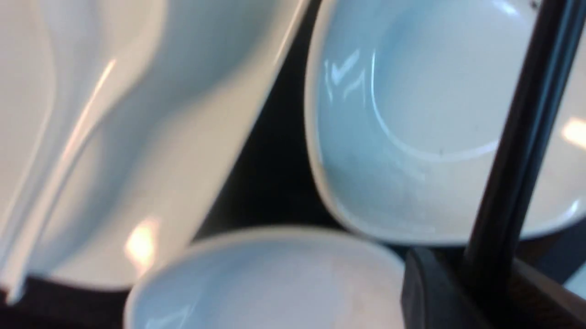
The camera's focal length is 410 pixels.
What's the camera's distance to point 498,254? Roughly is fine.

94 millimeters

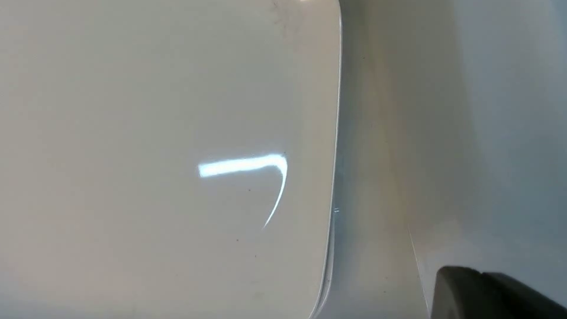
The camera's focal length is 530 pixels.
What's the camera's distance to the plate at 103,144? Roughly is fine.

302 millimeters

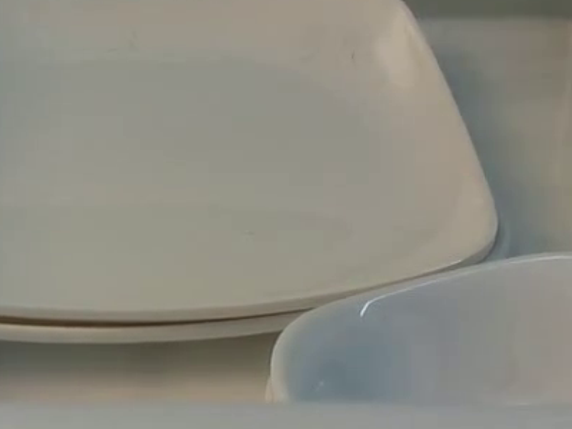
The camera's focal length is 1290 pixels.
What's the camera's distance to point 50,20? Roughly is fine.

552 millimeters

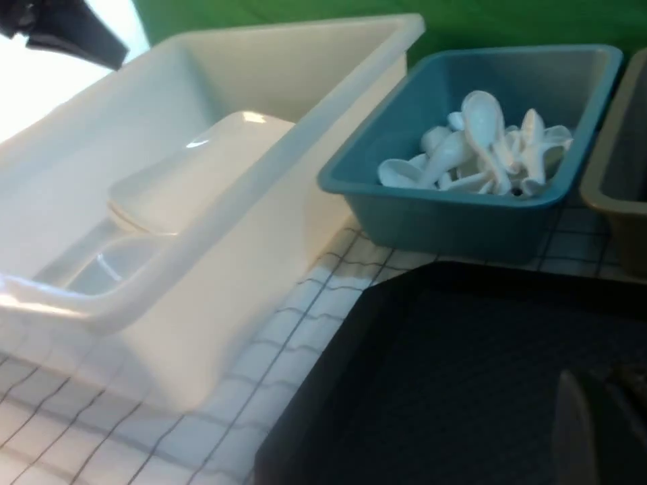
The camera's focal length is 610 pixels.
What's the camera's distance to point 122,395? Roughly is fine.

546 millimeters

